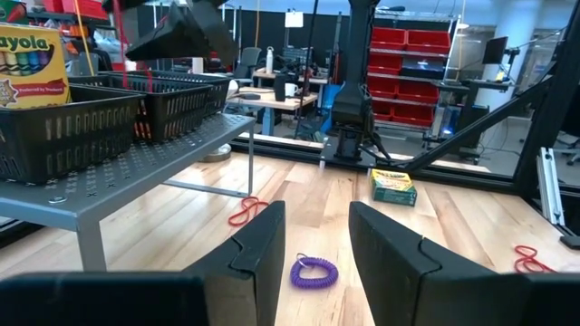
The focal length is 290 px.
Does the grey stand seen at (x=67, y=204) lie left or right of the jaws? left
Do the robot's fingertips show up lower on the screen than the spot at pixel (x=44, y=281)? no
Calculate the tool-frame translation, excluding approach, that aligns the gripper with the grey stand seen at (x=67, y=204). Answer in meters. 0.147 meters to the left, 0.027 meters down
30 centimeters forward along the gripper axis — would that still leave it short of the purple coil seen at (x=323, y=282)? no
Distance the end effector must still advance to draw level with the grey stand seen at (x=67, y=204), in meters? 0.060 meters
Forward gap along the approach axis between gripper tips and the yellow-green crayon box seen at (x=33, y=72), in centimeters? 14.1 centimeters
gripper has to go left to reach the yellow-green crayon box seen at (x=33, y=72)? yes
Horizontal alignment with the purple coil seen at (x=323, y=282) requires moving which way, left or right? right
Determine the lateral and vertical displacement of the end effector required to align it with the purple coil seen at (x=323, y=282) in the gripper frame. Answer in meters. 0.023 meters to the right, 0.174 meters down
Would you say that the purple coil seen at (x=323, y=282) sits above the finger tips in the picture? no
